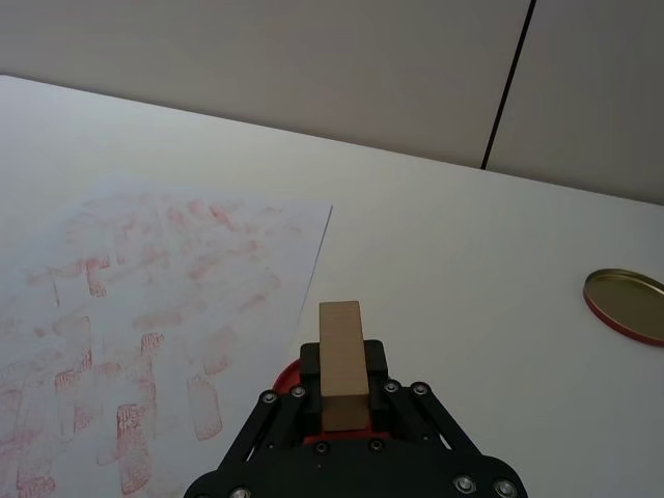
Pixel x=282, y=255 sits 299 millimetres from the camera.
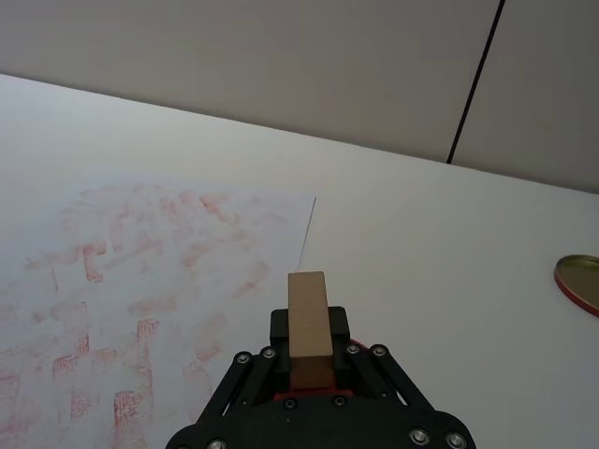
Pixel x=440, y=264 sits 277 millimetres from the camera.
